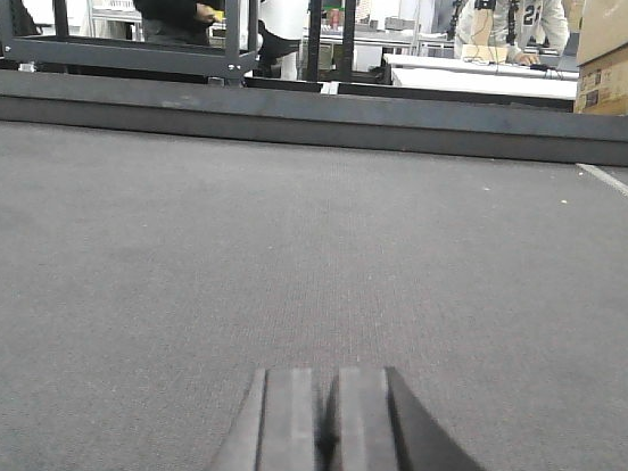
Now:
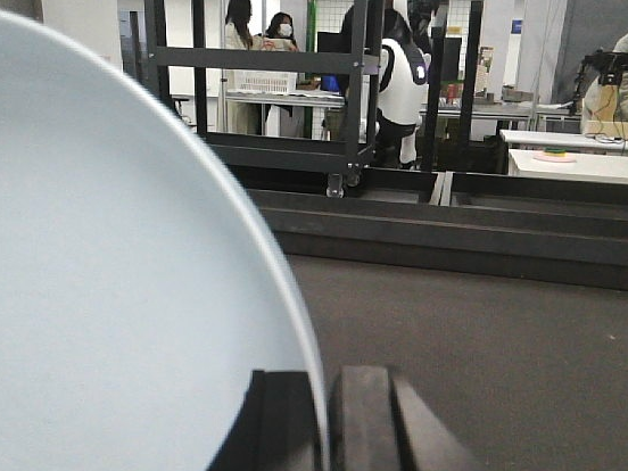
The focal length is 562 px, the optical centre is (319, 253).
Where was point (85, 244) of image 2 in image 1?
out of view
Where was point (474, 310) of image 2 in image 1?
[359, 173]
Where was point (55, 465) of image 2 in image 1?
out of view
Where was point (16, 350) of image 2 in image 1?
out of view
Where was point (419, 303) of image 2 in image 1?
[303, 169]
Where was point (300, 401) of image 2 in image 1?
on the gripper
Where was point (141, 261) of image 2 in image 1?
out of view
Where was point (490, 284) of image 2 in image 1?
[374, 155]
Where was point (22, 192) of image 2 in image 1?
out of view
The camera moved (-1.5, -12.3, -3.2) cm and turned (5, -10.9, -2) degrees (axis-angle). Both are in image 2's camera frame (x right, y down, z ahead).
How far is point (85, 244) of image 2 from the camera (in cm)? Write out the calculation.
In image 1: out of view, so can't triangulate
Estimated depth ≈ 15.2 cm
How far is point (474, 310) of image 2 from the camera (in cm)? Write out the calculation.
In image 1: (359, 173)
Lens distortion: small
With the camera's turn undone = (359, 173) rotated by (-5, 10.9, 2) degrees = (471, 224)
Shift in y = 224 − 310 = -86 px
Pixels from centre = 224 − 253 = -29 px
Depth = (focal length × move down − pixels from centre × move ahead) ÷ shift = (562 × (-12.3) − (-29) × (-3.2)) ÷ (-86) = (-6912.6 − 92.8) ÷ (-86) = -7005.4 ÷ (-86) = 81.5 cm
